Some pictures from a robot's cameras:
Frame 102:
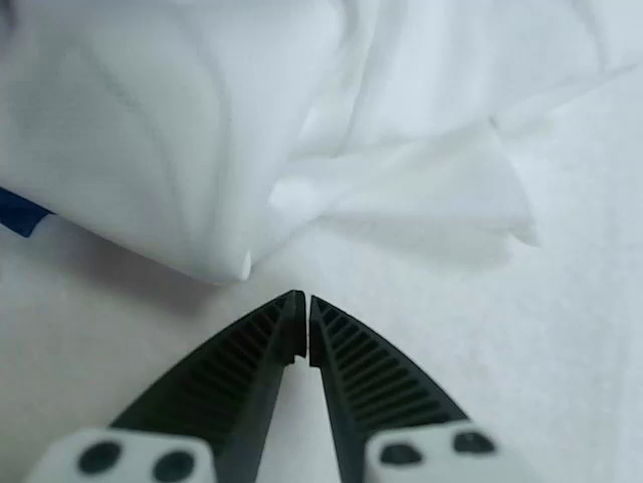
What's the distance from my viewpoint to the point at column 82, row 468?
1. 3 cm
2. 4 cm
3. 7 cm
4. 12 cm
3

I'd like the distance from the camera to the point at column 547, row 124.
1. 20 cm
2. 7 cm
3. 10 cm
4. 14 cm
4

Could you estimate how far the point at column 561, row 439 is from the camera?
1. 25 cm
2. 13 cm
2

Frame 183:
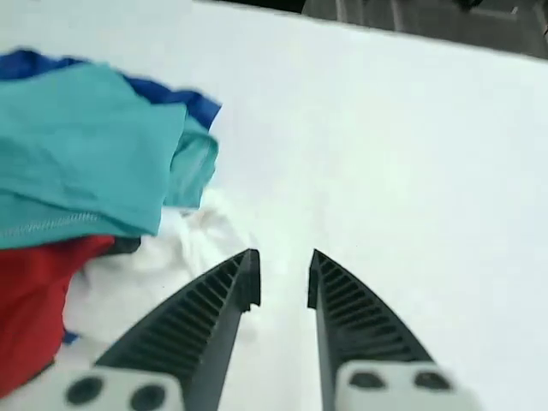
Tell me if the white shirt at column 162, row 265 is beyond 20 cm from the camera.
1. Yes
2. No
1

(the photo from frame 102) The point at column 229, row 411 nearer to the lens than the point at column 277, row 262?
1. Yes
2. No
1

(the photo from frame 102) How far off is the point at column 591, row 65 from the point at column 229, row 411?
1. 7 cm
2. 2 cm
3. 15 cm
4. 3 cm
3

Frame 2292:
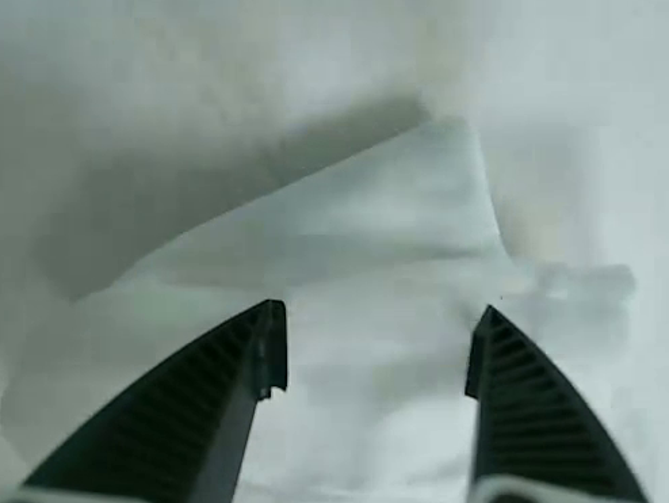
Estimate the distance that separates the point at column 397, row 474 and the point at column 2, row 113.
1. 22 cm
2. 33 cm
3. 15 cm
3

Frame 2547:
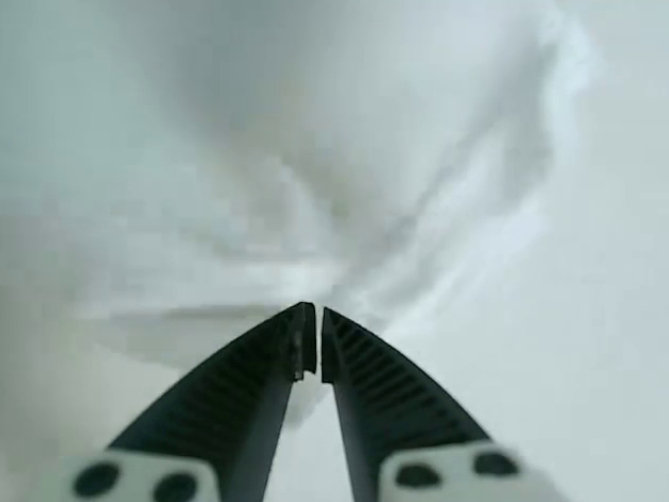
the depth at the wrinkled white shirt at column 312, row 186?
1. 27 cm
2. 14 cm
2

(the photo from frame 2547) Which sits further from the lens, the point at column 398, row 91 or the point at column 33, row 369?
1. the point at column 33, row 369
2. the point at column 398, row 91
1

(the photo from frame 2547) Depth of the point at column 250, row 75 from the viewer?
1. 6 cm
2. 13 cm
2

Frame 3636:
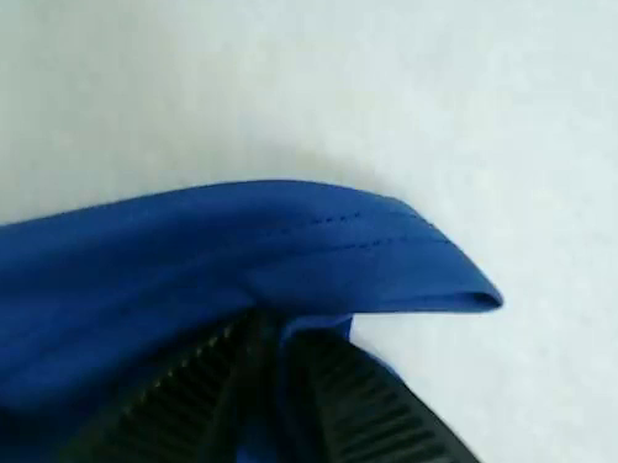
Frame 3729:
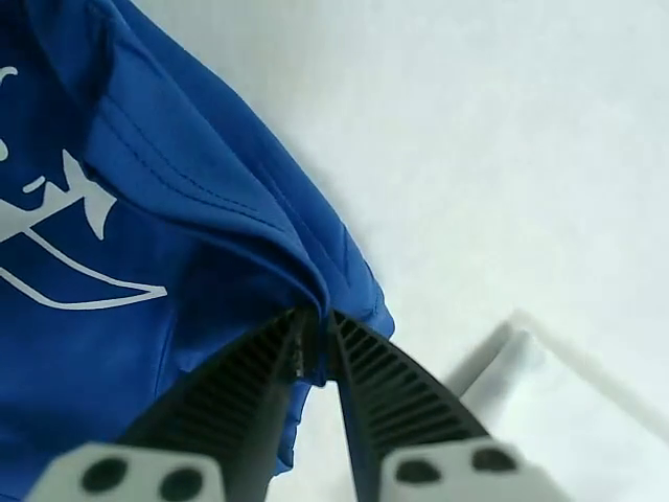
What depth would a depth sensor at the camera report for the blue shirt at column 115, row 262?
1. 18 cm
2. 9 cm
1

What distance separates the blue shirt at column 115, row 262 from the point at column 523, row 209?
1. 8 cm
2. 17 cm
2

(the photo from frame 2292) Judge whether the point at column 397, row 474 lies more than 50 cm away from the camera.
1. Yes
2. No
2

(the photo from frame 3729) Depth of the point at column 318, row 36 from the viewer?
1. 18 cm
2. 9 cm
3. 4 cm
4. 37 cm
1

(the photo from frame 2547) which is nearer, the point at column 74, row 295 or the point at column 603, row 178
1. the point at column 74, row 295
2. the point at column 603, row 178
2

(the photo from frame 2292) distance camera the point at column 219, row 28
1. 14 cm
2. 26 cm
1

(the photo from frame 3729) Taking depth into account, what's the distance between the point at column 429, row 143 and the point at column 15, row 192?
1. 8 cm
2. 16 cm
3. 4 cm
2

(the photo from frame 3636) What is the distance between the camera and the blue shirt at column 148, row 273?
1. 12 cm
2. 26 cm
1

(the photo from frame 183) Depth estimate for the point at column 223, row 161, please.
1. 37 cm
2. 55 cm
1

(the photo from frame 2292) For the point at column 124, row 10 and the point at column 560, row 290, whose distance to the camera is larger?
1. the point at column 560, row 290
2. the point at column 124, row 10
1

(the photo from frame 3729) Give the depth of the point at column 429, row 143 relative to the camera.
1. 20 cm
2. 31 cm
1

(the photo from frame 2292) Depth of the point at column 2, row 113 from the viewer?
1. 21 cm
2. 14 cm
2

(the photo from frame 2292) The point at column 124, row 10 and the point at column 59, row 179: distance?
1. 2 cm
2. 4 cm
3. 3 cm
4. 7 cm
2

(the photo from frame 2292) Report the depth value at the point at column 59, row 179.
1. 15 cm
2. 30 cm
1

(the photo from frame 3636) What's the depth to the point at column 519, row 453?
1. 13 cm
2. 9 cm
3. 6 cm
1

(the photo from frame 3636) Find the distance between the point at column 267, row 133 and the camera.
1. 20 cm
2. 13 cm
2

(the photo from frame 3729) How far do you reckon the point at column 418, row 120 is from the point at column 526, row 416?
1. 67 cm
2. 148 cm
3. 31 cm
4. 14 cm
4

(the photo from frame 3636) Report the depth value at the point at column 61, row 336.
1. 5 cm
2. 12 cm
2

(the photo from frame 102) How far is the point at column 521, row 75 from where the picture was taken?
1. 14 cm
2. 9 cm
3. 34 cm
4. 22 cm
1

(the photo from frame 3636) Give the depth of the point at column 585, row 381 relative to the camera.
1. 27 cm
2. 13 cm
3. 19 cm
2

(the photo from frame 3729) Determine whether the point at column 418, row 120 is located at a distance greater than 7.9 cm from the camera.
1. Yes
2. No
1

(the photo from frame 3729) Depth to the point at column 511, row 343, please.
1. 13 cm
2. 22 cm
2

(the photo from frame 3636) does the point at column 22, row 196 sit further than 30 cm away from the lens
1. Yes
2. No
2

